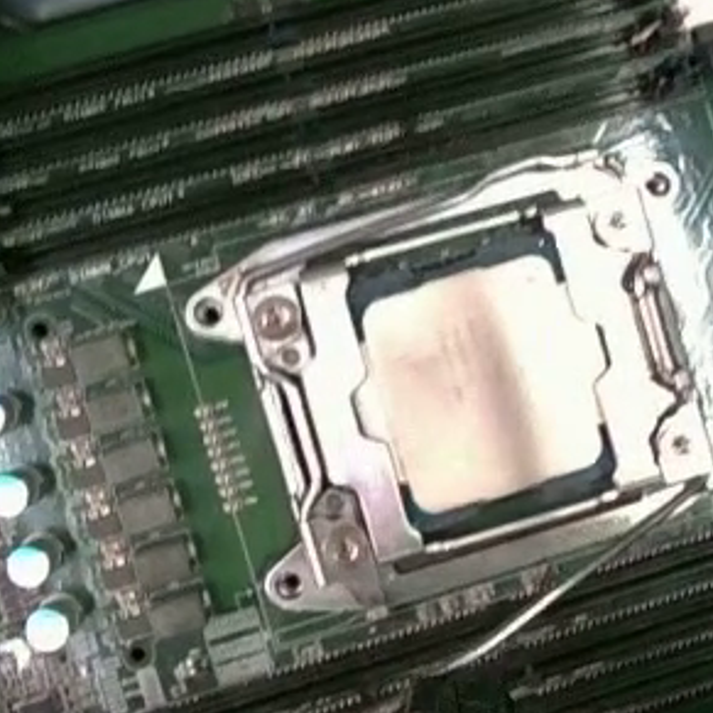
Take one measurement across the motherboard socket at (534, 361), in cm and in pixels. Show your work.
True span ≈ 8.3 cm
Edge pixels: (272, 439), (677, 320)
Apparent span = sqrt((677 - 272)^2 + (439 - 320)^2) = 422 px
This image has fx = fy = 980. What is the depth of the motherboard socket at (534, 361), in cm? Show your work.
Distance = focal length * true span / apparent span = 980 * 8.3 / 422 = 19.3 cm
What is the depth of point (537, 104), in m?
0.20
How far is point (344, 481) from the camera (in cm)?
18.7
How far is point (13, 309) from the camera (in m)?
0.19
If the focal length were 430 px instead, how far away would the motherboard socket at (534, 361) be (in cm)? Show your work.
Distance = focal length * true span / apparent span = 430 * 8.3 / 422 = 8.5 cm
